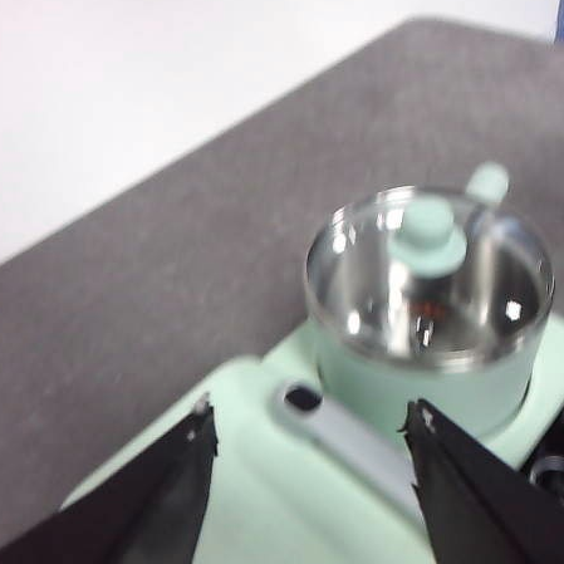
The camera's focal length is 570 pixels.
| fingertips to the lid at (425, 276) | 25 cm |
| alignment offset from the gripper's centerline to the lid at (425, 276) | right: 7 cm; down: 5 cm |
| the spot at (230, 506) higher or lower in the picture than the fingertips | lower |
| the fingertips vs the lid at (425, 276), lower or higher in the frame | lower |
